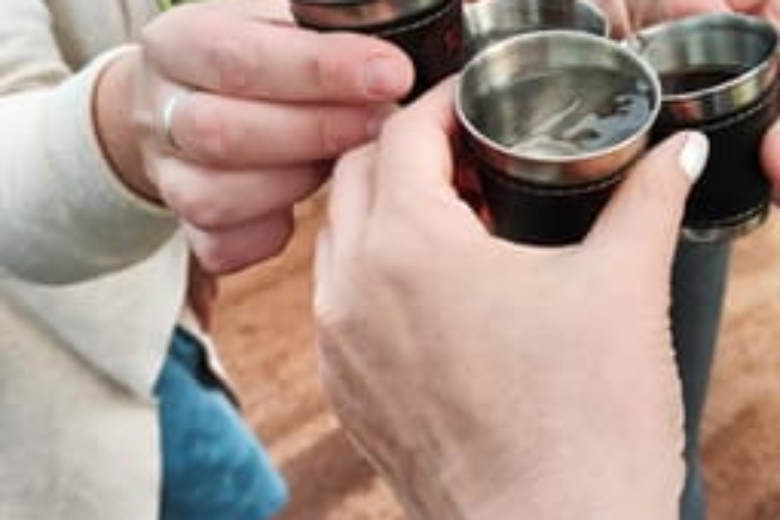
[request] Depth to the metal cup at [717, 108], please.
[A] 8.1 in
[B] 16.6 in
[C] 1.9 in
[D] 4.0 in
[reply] [B]
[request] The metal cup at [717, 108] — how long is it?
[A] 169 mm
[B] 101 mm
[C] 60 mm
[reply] [C]
